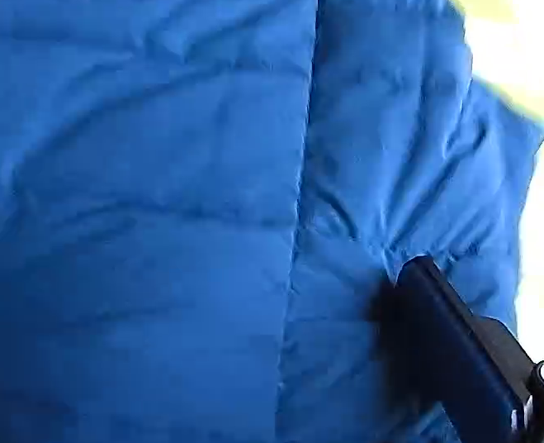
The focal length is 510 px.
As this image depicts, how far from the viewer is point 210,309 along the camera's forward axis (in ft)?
0.331

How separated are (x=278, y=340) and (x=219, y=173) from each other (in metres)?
0.039

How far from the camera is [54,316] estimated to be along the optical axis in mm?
95

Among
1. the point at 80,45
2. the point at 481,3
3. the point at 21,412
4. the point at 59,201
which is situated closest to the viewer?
the point at 21,412

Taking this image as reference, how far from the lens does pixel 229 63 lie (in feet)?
0.438

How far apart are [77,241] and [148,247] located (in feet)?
0.050

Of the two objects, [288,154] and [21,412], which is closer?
[21,412]

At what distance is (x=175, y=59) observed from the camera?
132 mm

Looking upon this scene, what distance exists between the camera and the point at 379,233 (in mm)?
116

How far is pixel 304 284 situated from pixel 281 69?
2.38 inches

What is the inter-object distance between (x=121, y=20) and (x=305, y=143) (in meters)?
0.066

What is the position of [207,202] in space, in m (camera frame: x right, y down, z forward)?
(-0.014, -0.004, 0.111)

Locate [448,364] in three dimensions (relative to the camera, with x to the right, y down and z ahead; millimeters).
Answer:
(34, 28, 91)

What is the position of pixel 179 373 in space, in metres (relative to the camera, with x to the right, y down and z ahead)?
(-0.016, 0.029, 0.093)

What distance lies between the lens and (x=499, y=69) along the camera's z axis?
0.240 meters

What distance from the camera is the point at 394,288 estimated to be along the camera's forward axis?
4.41 inches

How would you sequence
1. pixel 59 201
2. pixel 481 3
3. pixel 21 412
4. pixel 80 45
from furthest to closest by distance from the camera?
pixel 481 3, pixel 80 45, pixel 59 201, pixel 21 412

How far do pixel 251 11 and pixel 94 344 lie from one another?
106mm

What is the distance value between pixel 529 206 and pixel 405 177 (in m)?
0.093

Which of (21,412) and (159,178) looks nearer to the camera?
(21,412)

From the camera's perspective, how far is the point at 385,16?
15.7cm

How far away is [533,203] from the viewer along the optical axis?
18.7 centimetres

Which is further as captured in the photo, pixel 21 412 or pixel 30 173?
pixel 30 173
